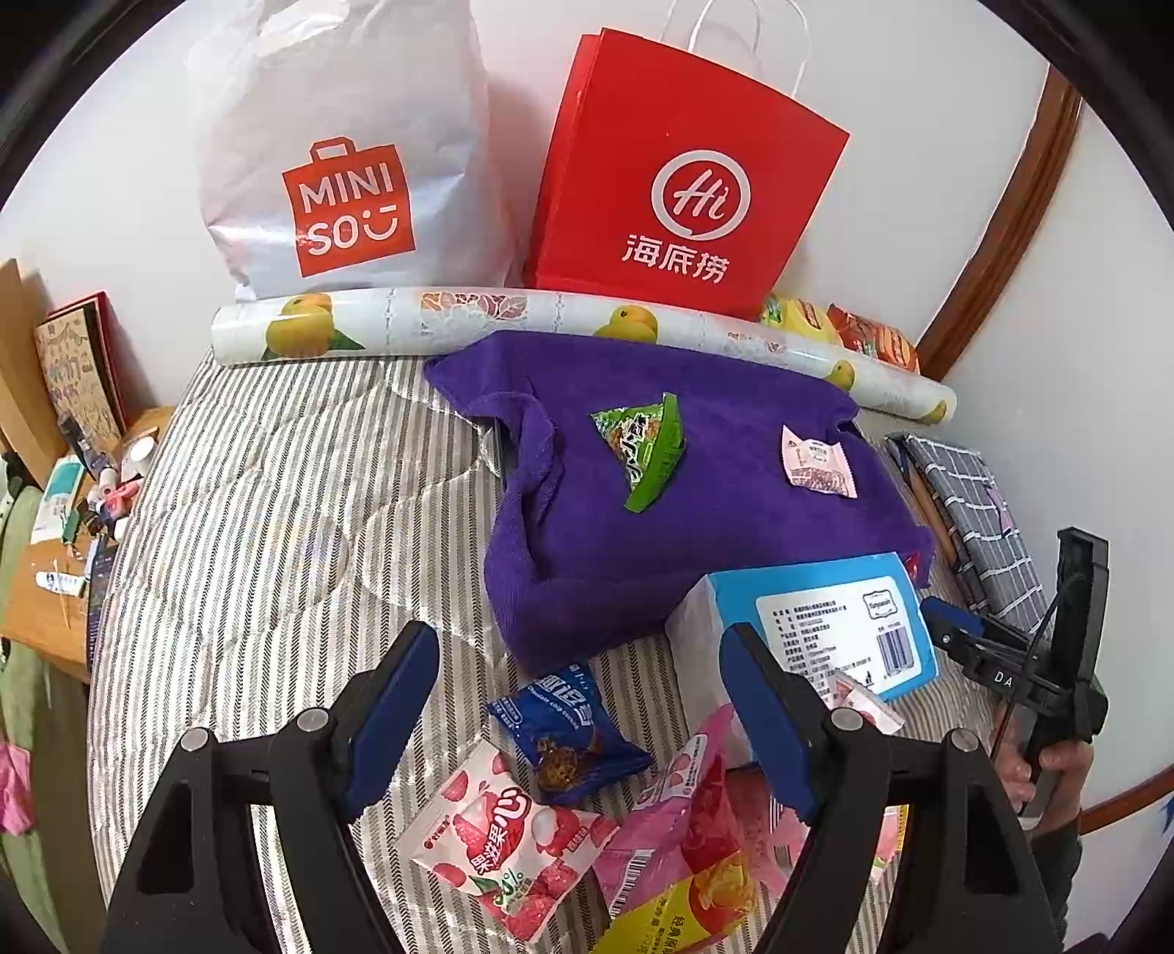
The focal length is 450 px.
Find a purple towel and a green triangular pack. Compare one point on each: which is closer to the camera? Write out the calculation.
Purple towel: at (698, 500), depth ≈ 29.6 cm
Green triangular pack: at (646, 448), depth ≈ 26.4 cm
Compare the depths: 26.4 < 29.6
Answer: green triangular pack
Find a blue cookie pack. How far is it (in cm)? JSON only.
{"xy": [566, 734], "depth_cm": 18.0}
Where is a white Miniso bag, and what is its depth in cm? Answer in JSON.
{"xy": [345, 155], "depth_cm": 19.1}
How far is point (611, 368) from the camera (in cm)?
33.1
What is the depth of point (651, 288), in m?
0.361
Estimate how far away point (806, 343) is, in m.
0.380
